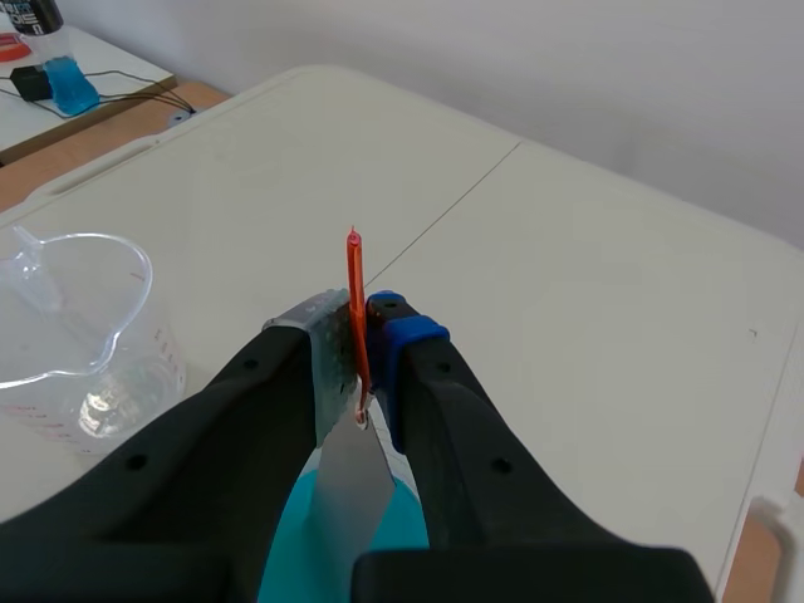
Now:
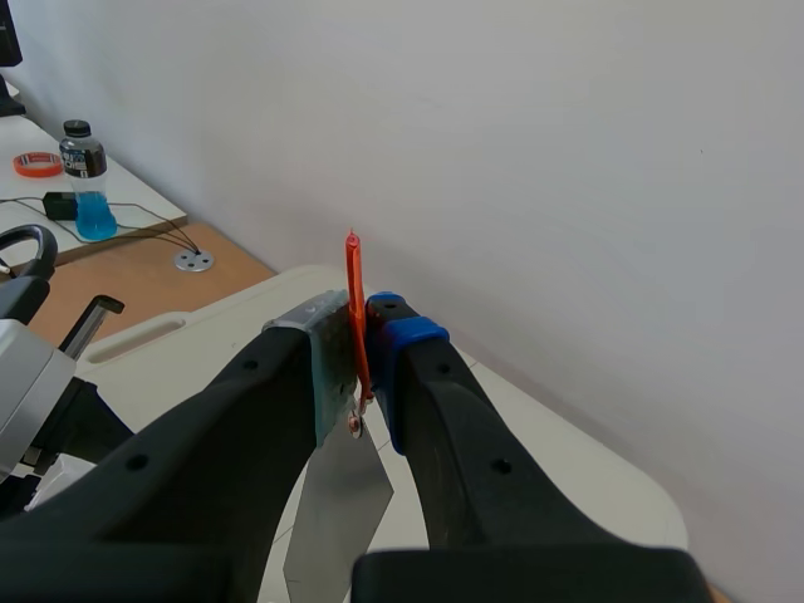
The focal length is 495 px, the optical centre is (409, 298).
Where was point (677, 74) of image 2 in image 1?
out of view
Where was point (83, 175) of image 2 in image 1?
[37, 31]
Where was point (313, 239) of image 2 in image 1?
[313, 62]
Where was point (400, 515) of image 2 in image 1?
[447, 312]
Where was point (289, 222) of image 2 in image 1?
[282, 49]
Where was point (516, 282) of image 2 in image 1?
[566, 41]
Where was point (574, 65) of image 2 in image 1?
out of view
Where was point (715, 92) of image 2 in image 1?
out of view
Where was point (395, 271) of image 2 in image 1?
[413, 75]
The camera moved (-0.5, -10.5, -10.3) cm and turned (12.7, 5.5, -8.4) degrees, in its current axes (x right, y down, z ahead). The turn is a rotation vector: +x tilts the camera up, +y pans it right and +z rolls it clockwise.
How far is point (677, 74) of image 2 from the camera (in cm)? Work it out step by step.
Match in image 1: out of view, so can't triangulate
Depth ≈ 47.9 cm
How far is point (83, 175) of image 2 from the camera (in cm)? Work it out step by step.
Match in image 1: (37, 31)
Lens distortion: small
Corrected for the turn = (37, 31) rotated by (-12.7, -5.5, 8.4) degrees = (36, 94)
Disparity in y = 94 - 175 = -81 px
Pixels from centre = 94 - 298 = -204 px
Depth = (focal length · move down - pixels from centre · move ahead) / disparity = (495 · (-10.5) - (-204) · (-10.3)) / (-81) = (-5197.5 - 2101.2) / (-81) = -7298.7 / (-81) = 90.1 cm
